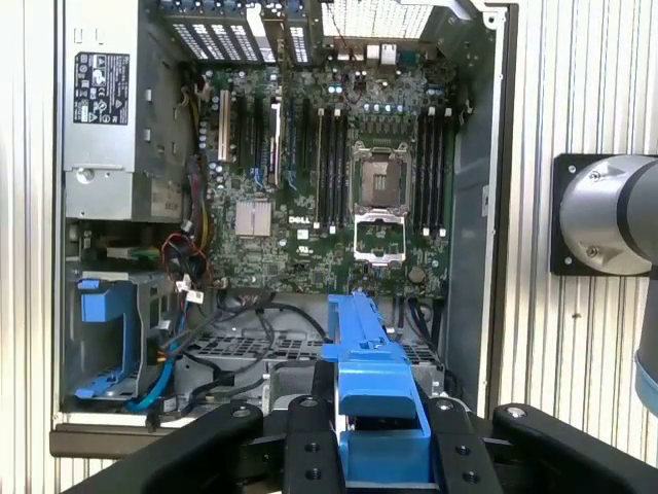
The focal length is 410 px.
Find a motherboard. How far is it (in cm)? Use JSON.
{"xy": [327, 160], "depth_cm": 51.4}
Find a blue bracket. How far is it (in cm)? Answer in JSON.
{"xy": [375, 376], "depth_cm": 11.3}
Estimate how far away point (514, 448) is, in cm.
10.6
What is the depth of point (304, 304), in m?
0.535
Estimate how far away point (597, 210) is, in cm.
47.7
